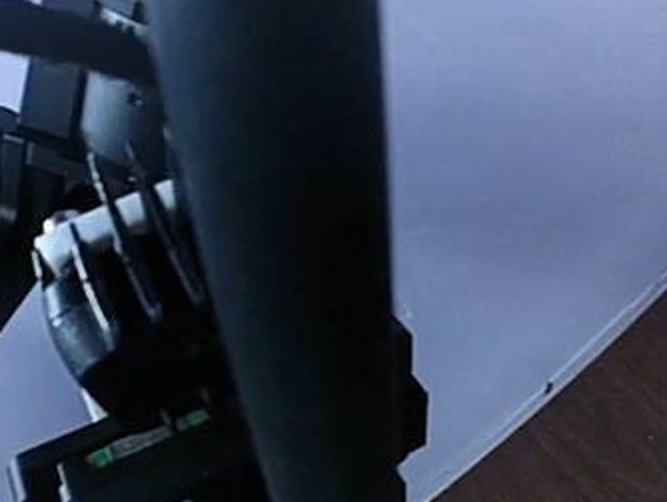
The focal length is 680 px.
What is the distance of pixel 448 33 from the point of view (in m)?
0.527

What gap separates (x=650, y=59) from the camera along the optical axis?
0.570 m

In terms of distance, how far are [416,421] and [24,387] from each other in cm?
45.9

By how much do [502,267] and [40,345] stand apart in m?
0.405

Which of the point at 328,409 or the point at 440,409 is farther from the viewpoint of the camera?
the point at 440,409

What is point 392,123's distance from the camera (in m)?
0.540

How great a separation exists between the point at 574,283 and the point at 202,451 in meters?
0.547

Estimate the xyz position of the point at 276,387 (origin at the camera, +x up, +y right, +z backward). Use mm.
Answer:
(-10, -4, -51)

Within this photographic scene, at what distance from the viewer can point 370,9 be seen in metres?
0.038

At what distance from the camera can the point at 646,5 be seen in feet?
1.823

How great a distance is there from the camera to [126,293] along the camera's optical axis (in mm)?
76

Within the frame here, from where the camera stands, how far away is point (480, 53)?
0.537 meters

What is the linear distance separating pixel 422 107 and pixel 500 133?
0.245 ft

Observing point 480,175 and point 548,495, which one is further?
point 480,175

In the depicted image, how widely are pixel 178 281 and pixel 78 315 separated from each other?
12mm

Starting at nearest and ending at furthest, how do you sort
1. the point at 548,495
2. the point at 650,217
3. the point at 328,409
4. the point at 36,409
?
the point at 328,409 → the point at 548,495 → the point at 36,409 → the point at 650,217

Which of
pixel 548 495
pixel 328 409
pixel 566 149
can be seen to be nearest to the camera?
pixel 328 409

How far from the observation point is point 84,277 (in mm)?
72

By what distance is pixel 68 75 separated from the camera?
6.72 inches

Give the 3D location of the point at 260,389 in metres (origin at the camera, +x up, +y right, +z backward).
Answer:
(-0.011, -0.006, -0.052)

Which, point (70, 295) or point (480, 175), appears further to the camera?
point (480, 175)

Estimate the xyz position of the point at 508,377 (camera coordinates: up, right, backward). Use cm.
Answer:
(-12.2, 16.8, -63.5)
